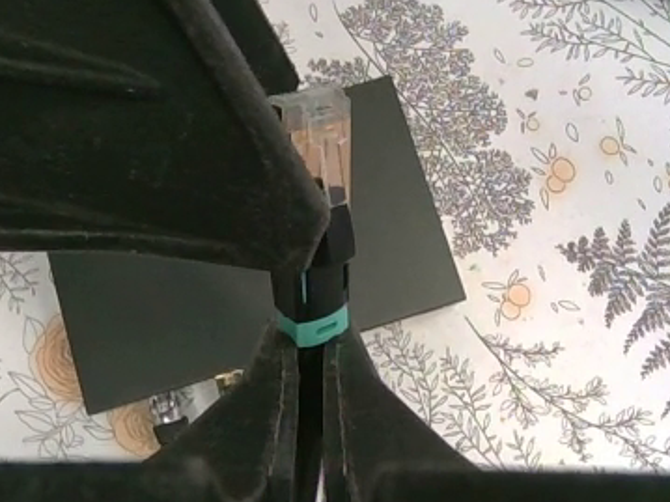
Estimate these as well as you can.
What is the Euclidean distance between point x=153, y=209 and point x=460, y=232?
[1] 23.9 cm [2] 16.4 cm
1
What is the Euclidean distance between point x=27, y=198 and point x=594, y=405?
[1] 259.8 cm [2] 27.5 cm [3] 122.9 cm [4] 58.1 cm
2
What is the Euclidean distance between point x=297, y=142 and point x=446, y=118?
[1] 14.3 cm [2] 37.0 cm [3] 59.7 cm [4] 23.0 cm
4
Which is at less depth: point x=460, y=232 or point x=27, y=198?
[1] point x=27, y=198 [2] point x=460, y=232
1
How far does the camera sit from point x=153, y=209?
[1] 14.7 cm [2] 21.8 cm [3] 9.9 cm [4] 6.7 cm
3
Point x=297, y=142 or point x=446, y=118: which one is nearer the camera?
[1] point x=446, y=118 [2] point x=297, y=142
2
